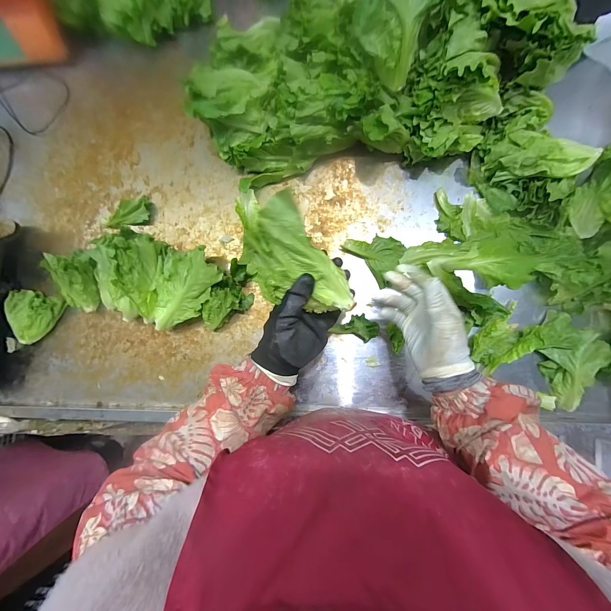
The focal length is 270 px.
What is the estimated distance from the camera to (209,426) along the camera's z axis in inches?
11.97

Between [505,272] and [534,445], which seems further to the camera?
[505,272]

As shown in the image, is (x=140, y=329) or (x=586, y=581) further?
(x=140, y=329)

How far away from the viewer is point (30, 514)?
29.85 inches

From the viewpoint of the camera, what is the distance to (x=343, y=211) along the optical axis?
1.559ft

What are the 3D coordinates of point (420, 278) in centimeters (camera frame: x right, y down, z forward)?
(14.8, -3.5, 34.9)

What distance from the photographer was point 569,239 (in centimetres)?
41.2

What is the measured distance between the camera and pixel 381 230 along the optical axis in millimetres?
465

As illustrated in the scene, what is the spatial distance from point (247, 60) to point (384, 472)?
1.999 ft

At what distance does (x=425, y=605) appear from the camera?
0.430 ft

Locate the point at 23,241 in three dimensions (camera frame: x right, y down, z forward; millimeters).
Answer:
(-538, -122, 515)

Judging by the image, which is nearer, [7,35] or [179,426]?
[179,426]

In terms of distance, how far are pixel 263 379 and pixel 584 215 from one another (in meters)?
0.54

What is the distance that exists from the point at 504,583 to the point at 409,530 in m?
0.05

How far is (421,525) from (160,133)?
0.68 meters

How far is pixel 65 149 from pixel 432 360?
0.75 meters

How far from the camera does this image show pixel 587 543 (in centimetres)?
22.2

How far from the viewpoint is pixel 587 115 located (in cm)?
51.2

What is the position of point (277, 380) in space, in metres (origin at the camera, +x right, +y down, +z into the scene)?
(-0.034, 0.090, 0.324)

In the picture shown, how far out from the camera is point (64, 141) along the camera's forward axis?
1.736ft

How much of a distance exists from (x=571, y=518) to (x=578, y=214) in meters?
0.43

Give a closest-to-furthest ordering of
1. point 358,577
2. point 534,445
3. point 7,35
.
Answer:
point 358,577 < point 534,445 < point 7,35

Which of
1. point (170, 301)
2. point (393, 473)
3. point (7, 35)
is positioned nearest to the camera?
point (393, 473)
